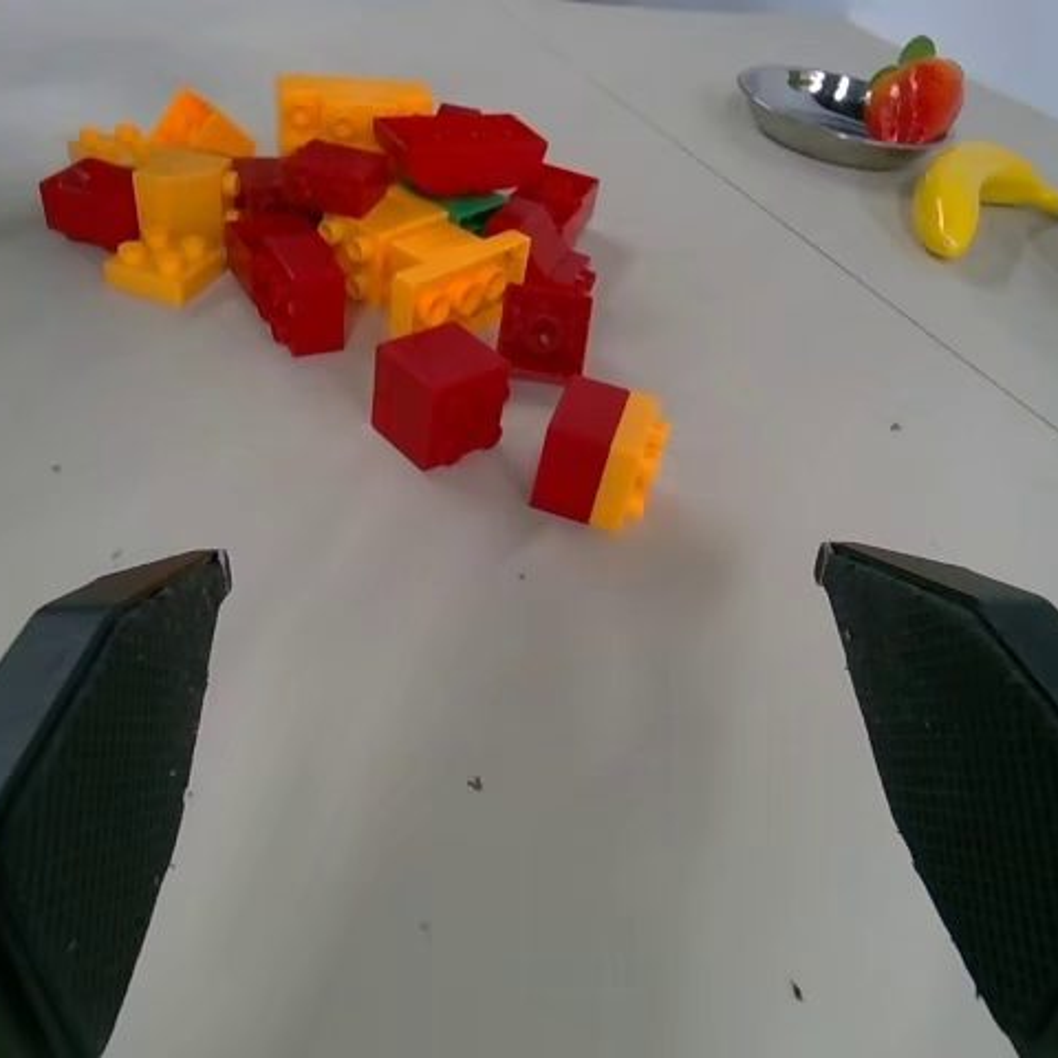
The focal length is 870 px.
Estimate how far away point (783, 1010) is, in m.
0.167
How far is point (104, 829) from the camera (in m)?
0.069
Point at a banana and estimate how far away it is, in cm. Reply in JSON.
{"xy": [970, 175], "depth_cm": 49.1}
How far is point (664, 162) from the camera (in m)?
0.506
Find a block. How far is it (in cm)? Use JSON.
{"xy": [441, 384], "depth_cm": 25.5}
